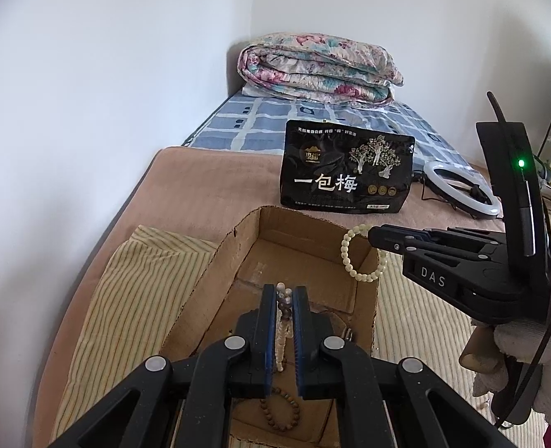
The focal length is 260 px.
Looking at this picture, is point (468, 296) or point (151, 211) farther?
point (151, 211)

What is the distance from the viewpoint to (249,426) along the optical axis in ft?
0.612

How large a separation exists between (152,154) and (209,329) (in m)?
0.425

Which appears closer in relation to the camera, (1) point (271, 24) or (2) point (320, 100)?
(2) point (320, 100)

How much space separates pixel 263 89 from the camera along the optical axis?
1.013m

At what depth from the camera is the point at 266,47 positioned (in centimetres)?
87.4

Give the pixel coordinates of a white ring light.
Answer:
[463, 191]

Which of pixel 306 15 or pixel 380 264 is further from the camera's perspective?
pixel 306 15

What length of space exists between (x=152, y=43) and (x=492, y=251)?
2.027 feet

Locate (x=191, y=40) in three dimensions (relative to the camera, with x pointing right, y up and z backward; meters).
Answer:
(-0.238, 0.511, -0.550)

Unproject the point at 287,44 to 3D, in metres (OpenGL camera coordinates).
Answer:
(0.046, 0.743, -0.863)

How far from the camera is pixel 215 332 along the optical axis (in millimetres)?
261

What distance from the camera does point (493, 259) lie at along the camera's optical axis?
0.109 m

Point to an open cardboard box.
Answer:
(215,282)

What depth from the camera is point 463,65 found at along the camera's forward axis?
112.6cm

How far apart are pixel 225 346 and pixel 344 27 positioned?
1660 mm

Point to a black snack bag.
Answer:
[346, 169]

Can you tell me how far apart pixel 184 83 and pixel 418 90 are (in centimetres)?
148.7

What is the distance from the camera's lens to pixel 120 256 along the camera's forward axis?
12.81 inches

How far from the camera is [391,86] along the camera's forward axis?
96.5cm

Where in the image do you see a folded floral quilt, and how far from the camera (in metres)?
(314, 68), 0.952 metres

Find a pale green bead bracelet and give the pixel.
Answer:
(353, 257)
